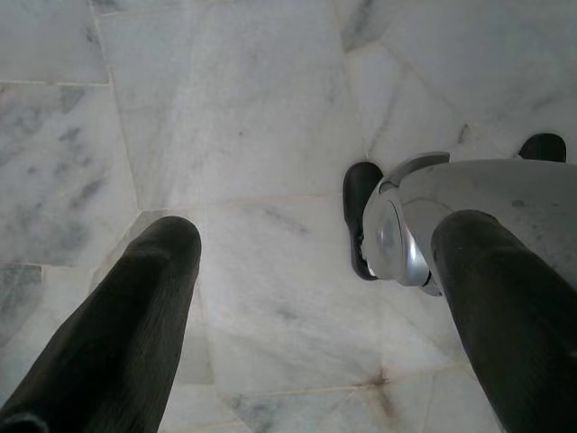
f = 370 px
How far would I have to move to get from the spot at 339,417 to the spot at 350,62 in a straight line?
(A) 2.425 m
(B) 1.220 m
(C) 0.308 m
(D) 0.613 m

D

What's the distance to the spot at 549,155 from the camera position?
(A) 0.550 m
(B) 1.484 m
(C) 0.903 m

A

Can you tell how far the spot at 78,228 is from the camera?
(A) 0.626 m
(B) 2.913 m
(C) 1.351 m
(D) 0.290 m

A

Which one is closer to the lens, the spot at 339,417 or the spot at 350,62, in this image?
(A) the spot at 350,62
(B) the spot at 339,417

A

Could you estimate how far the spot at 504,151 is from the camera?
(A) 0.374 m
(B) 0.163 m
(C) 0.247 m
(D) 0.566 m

D

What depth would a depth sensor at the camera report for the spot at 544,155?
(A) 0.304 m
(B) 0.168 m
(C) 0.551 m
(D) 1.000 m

C

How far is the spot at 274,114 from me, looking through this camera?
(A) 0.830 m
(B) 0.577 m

B

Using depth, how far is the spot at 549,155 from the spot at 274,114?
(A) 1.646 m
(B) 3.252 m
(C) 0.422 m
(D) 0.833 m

C

